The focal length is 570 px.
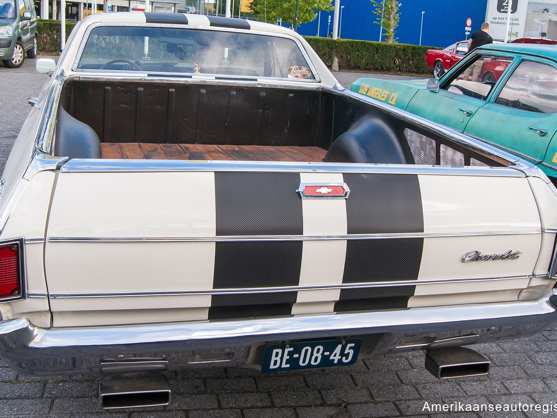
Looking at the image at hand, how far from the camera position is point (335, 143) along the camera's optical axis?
152 inches

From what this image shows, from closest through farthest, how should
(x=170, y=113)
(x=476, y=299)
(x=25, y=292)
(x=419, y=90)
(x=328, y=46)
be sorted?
(x=25, y=292) → (x=476, y=299) → (x=170, y=113) → (x=419, y=90) → (x=328, y=46)

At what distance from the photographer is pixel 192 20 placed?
15.1ft

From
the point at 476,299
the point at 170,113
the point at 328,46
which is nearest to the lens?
the point at 476,299

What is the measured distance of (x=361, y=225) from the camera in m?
2.11

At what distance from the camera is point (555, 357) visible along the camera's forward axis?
10.8 feet

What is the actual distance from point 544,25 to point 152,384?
33259mm

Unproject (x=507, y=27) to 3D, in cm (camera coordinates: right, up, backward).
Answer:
(777, 616, -1919)

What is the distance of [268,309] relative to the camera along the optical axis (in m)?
2.13

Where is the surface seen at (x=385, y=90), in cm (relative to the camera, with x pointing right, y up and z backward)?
(125, 138, -659)

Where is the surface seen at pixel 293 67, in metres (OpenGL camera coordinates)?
(0.12, 1.18, -4.75)

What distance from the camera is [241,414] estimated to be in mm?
2597

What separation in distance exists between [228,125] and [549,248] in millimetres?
2847

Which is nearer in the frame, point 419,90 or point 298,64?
point 298,64

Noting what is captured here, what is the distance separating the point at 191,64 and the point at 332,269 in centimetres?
301

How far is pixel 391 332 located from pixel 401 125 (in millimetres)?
1565

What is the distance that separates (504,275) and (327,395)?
105 cm

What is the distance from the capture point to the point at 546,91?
4.53 m

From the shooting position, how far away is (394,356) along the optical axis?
3.18 metres

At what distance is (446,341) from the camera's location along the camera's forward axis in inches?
92.6

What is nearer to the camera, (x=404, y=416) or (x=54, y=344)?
(x=54, y=344)

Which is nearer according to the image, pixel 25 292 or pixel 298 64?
pixel 25 292

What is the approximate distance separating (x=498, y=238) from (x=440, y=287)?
30cm
